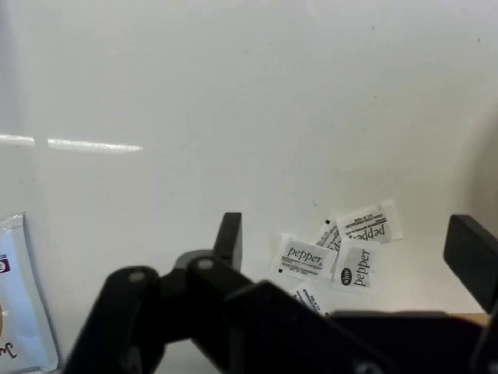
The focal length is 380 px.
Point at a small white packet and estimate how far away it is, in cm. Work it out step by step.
Location: (359, 251)
Edges: (353, 292), (359, 240)
Span in pixels = sqrt((359 - 353)^2 + (292 - 240)^2) = 52 px
Real span: about 3.6 cm
Distance = focal length * real span / span in pixels = 380 * 3.6 / 52 = 26.3 cm
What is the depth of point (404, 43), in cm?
22.3
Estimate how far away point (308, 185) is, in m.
0.237
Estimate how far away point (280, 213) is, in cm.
23.9
